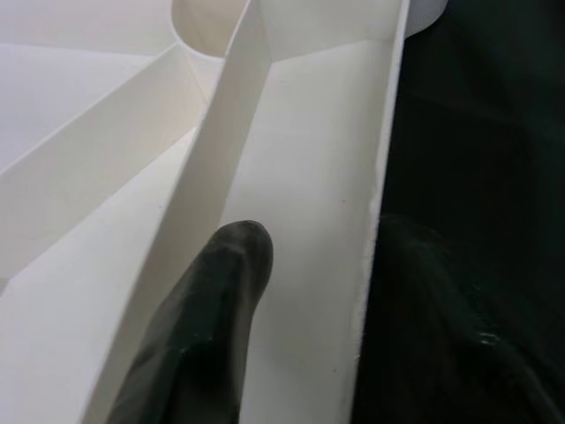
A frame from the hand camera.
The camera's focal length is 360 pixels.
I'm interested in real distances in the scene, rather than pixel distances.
### What distance is there between point (x=305, y=380) and point (x=87, y=120)?
about 5.7 inches

### Roughly how far is point (x=40, y=271) from point (x=440, y=280) in the actual scene?
about 7.3 inches

### Based on this photo, what's the distance between point (x=214, y=102) and point (x=347, y=44)?
about 3.4 inches

### Checking: how far is point (x=214, y=102) from my camera right now?
about 5.7 inches

### distance camera point (x=305, y=380)
about 3.0 inches

### At what distance from the camera does point (x=40, y=271) appear?
about 6.8 inches

